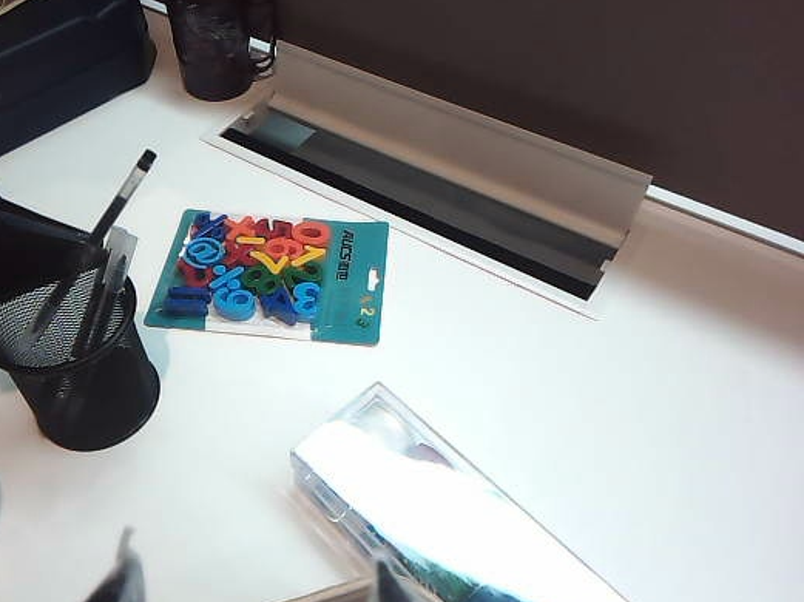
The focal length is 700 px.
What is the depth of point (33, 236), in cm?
37.8
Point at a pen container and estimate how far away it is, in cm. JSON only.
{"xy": [85, 375], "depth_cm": 40.4}
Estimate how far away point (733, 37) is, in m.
0.48
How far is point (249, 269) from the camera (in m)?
0.55
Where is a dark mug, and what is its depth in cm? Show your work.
Location: (215, 17)
Endpoints: (173, 40), (275, 29)
Apparent size = √((275 - 173)² + (40 - 29)²) = 103 px
Real size ≈ 10.1 cm
Distance = focal length · real size / apparent size = 700 · 10.1 / 103 = 68.6 cm
